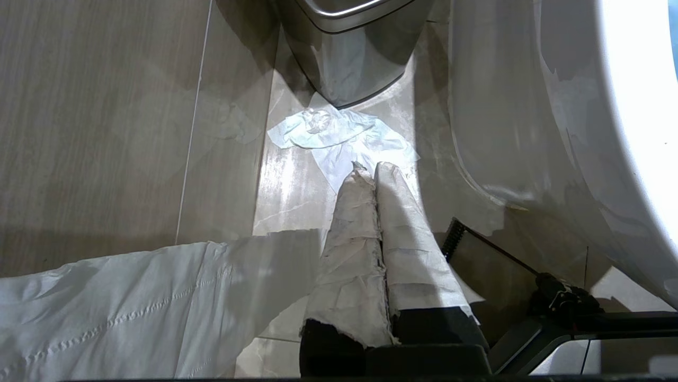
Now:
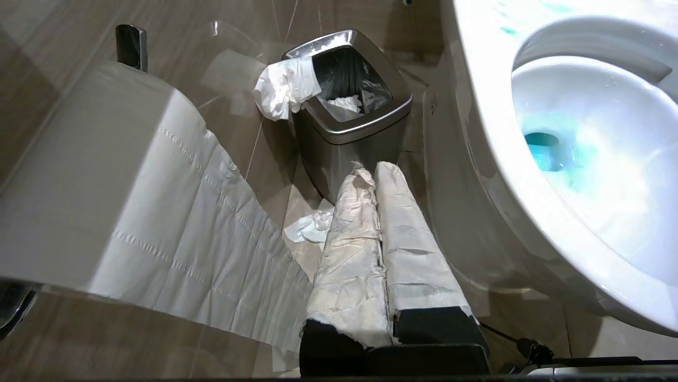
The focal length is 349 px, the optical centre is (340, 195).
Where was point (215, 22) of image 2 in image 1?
out of view
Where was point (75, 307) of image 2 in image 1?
out of view
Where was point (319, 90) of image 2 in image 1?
out of view
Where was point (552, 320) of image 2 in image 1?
[573, 240]
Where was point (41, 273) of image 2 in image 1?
out of view
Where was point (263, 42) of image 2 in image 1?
out of view
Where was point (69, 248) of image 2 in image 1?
out of view
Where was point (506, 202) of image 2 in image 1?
[603, 173]
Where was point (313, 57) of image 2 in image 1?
out of view
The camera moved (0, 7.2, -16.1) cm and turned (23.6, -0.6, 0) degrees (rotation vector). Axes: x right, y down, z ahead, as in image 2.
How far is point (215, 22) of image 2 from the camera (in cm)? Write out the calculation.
Match in image 1: out of view, so can't triangulate
Depth by eye ~ 40.0 cm
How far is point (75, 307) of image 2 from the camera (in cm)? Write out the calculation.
Match in image 1: out of view, so can't triangulate
Depth by eye ~ 23.2 cm
